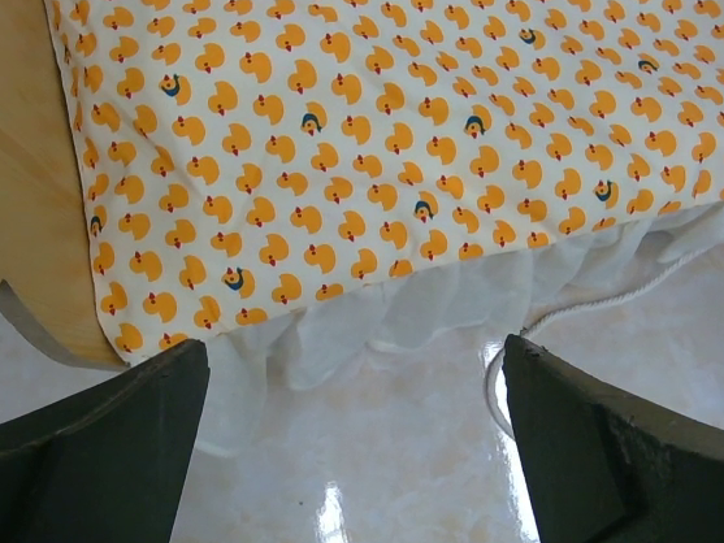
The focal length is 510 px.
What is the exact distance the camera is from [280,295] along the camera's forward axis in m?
0.261

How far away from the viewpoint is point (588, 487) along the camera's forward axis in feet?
0.307

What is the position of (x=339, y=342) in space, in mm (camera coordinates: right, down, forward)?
(-14, 43, 310)

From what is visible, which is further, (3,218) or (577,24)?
(577,24)

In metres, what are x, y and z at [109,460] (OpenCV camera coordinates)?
(-0.045, 0.034, 0.089)

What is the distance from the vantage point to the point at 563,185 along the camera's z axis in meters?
0.287

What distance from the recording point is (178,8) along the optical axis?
282 millimetres

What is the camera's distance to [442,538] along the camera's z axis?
352 mm

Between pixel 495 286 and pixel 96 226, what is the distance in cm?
23.1

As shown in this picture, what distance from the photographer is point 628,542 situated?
0.262 ft

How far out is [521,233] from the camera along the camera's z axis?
0.293 metres

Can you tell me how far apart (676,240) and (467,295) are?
0.575 feet

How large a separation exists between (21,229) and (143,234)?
60 mm

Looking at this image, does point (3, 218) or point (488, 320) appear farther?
point (488, 320)

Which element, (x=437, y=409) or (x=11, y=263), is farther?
(x=437, y=409)

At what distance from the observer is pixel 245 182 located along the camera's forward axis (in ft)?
0.887

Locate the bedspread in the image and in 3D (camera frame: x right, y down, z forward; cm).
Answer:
(382, 143), at (1.2, -7.1, 28.6)

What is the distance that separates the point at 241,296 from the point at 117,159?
10.1cm
